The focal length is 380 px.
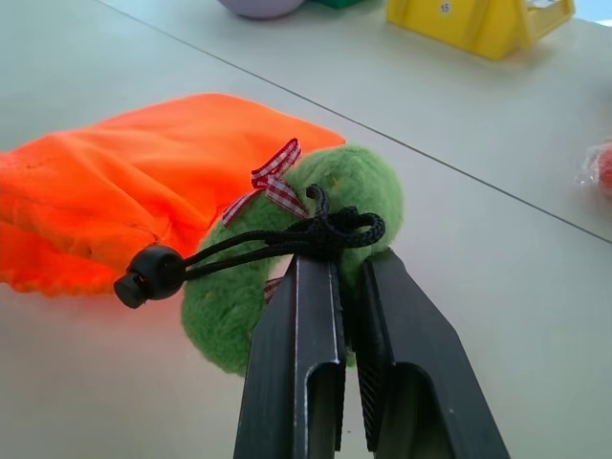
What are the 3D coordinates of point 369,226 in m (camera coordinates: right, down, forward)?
(0.014, -0.001, 0.078)

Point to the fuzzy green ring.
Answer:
[368,191]

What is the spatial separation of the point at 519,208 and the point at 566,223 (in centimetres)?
2.8

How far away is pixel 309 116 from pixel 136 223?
0.19 m

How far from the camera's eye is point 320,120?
1.009ft

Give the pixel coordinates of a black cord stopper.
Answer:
[154,273]

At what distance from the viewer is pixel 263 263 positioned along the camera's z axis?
0.10 meters

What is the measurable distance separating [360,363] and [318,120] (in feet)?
0.85

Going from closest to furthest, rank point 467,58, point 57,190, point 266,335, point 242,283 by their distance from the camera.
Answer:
point 266,335 < point 242,283 < point 57,190 < point 467,58

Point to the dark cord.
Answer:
(330, 230)

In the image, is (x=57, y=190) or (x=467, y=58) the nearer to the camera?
(x=57, y=190)

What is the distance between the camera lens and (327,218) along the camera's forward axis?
0.262ft

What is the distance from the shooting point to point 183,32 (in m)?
0.43

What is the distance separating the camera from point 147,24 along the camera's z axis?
0.44m

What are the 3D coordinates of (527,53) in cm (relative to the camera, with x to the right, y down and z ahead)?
(24.7, -19.2, 41.0)

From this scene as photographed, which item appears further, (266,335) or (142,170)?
(142,170)

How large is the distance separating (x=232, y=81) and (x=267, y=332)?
0.33 metres

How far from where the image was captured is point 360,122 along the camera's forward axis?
12.14 inches

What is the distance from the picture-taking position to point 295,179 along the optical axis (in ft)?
0.34

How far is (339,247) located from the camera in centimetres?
7.6
